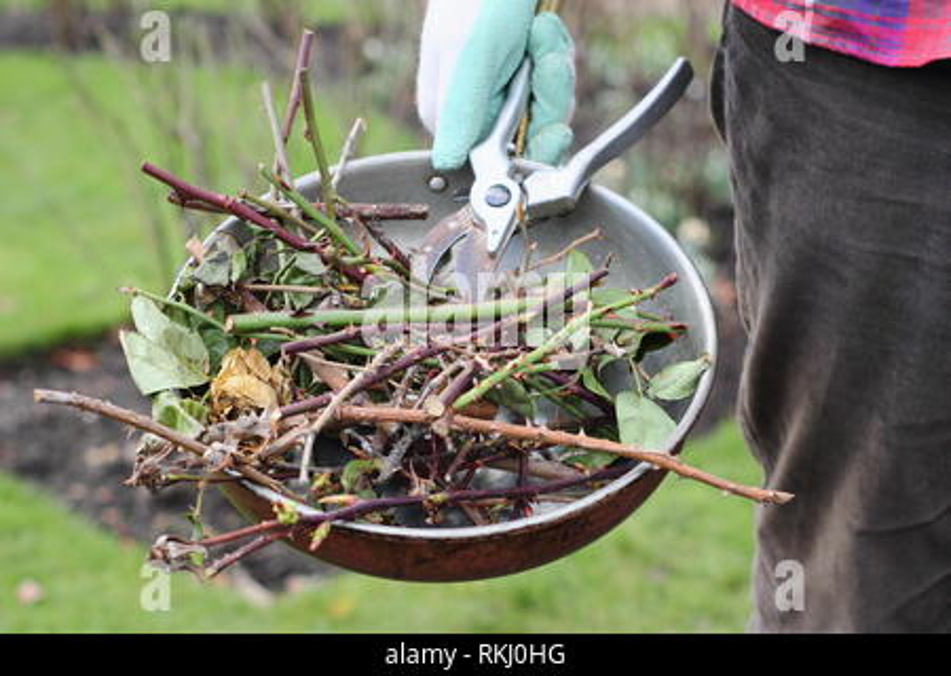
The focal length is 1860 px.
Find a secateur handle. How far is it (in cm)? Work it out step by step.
Position in the image: (603, 146)
Opposite edges: (529, 214), (692, 70)
Apparent span = sqrt((692 - 529)**2 + (214 - 70)**2) = 217 px
Physical span ~ 12.1 cm
Distance = focal length * physical span / apparent span = 1860 * 12.1 / 217 = 103.7 cm
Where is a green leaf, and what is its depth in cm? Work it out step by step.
Position in the image: (157, 366)
Opposite edges: (119, 339), (203, 383)
Apparent span = sqrt((203 - 119)**2 + (383 - 339)**2) = 95 px
Physical span ~ 4.8 cm
Distance = focal length * physical span / apparent span = 1860 * 4.8 / 95 = 94.0 cm
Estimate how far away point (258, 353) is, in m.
0.959
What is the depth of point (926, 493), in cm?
105.6
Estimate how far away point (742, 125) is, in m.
1.059
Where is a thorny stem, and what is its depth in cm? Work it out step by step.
Position in the image: (565, 440)
Opposite edges: (345, 406), (789, 495)
Apparent span = sqrt((789 - 345)**2 + (495 - 406)**2) = 453 px
Physical span ~ 22.3 cm
Distance = focal length * physical span / apparent span = 1860 * 22.3 / 453 = 91.6 cm
